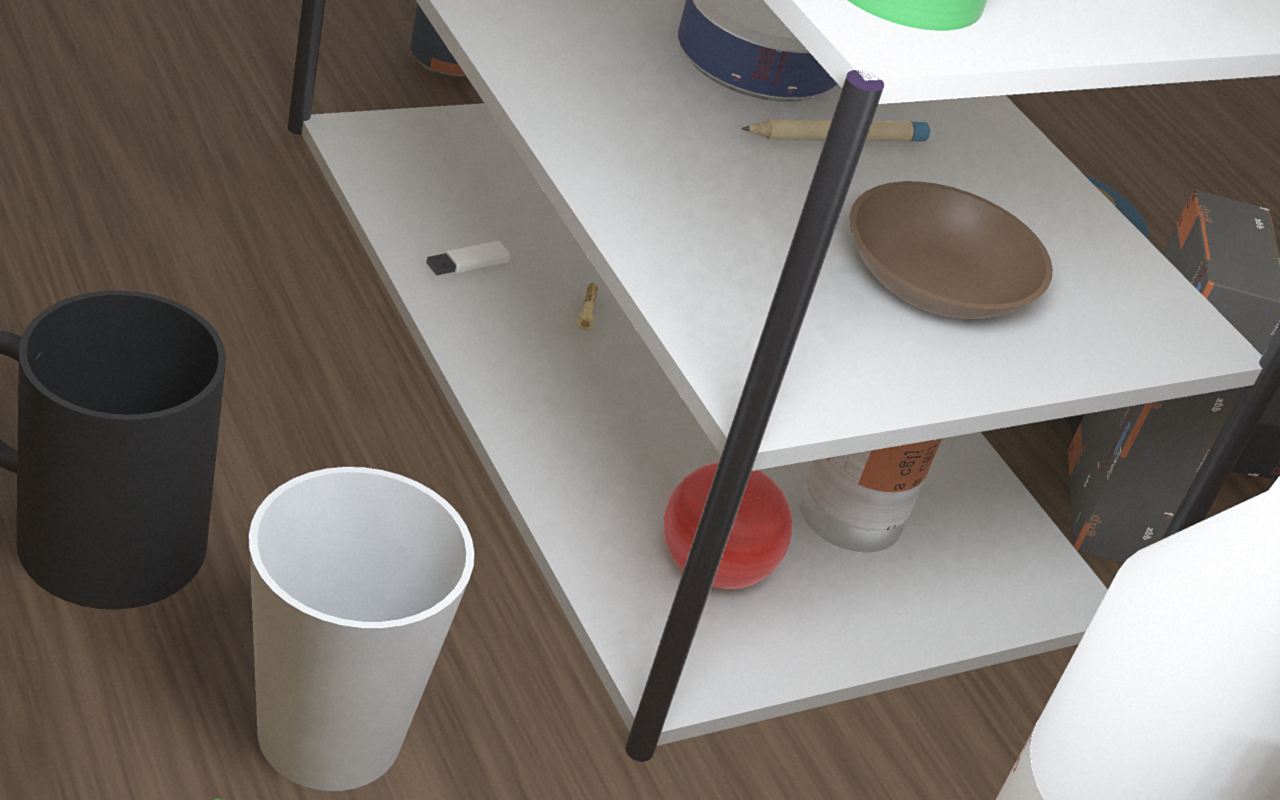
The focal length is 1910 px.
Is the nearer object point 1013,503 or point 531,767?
point 531,767

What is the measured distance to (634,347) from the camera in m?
1.033

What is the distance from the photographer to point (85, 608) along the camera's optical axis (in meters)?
0.826

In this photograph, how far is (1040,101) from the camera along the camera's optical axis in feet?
4.488

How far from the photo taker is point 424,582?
778mm

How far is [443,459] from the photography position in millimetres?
947

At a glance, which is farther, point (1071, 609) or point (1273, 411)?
point (1273, 411)

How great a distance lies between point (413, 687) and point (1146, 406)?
1.312 ft

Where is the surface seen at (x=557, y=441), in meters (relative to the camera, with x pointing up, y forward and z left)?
(-0.021, 0.961, 0.042)

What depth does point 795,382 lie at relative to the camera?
76.5cm

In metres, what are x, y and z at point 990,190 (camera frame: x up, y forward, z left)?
(0.100, 0.911, -0.167)

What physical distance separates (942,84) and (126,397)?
41.0 cm

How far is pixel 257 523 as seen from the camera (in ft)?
2.391

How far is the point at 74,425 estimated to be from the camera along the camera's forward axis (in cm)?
76.2

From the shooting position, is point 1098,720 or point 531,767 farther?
point 531,767

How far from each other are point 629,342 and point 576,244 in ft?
0.288

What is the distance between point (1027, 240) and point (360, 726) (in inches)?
14.09
